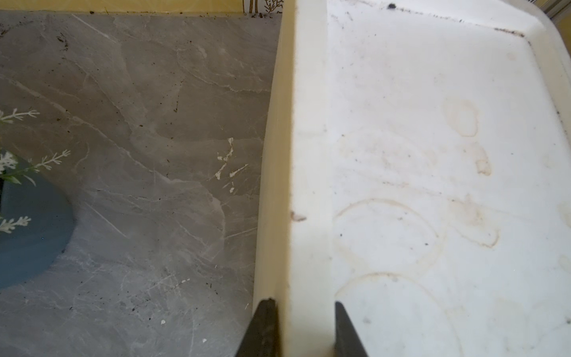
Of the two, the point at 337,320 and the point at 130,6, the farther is the point at 130,6.
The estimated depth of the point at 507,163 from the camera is 150 mm.
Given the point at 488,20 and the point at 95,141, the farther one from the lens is the point at 95,141.
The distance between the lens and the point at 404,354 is 113 mm.
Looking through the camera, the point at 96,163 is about 333 mm away.
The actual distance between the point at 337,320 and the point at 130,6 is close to 493 mm.
